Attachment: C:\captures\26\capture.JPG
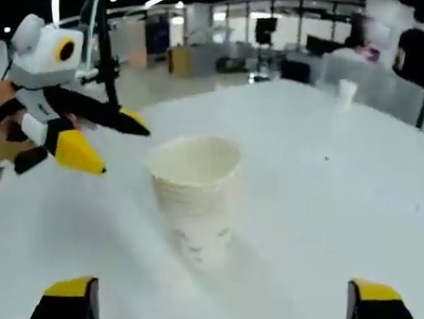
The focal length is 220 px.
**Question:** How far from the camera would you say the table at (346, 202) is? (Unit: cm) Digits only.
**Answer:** 28

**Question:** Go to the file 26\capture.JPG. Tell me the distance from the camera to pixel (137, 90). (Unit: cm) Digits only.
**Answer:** 443

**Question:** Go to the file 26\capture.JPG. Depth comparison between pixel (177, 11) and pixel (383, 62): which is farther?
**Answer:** pixel (177, 11)

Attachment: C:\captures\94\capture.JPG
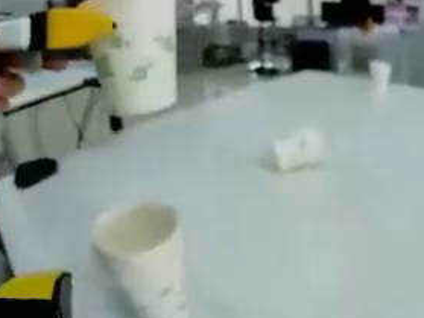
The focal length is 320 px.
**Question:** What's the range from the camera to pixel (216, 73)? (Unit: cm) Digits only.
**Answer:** 534

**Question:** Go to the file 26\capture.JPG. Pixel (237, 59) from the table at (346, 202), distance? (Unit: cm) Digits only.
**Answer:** 569

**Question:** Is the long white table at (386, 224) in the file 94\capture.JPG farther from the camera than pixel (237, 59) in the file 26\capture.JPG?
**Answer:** no

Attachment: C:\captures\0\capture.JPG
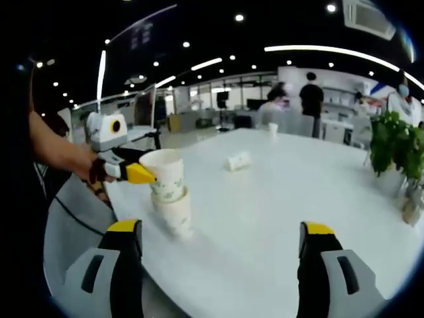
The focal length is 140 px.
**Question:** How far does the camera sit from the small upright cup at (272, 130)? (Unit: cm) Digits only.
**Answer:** 98

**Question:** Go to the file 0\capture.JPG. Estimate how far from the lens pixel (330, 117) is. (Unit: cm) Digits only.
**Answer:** 335

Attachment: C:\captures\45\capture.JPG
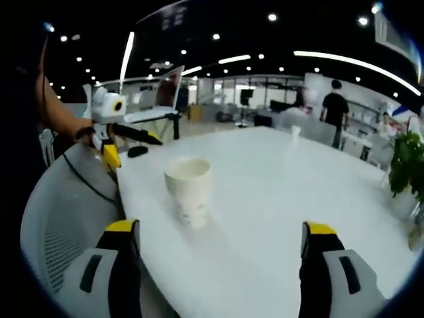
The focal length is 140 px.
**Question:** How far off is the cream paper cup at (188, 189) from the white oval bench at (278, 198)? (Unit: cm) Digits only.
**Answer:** 23

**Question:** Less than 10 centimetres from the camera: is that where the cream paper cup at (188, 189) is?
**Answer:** no

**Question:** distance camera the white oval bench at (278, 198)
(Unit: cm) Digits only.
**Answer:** 31

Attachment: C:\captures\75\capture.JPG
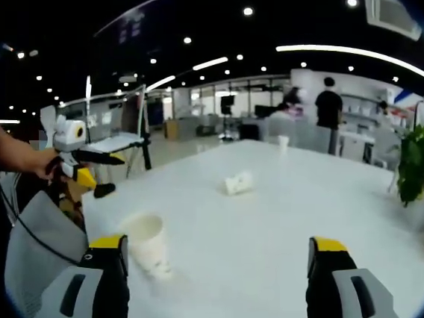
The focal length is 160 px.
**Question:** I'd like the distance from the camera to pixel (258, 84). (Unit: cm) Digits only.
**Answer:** 518

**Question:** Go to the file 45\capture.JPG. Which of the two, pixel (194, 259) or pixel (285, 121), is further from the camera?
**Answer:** pixel (285, 121)

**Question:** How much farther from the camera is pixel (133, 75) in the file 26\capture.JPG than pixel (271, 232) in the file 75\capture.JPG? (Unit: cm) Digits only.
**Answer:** 546

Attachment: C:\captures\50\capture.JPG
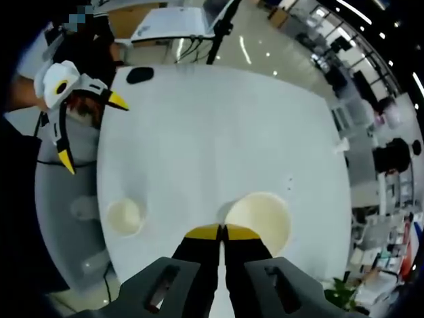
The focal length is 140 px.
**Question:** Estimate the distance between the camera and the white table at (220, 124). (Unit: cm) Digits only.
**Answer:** 42

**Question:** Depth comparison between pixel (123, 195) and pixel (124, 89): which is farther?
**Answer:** pixel (124, 89)

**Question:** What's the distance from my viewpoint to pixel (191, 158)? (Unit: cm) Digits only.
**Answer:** 38

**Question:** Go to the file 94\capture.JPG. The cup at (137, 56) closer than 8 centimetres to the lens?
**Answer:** no

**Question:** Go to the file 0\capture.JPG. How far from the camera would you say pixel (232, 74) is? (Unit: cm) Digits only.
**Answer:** 519

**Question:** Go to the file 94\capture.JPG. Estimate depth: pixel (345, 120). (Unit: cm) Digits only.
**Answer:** 70

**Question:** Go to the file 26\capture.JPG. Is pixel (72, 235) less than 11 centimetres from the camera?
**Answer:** no

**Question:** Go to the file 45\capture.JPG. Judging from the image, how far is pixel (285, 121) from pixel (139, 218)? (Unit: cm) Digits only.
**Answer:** 227

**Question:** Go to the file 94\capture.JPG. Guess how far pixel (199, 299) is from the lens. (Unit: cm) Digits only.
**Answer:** 30

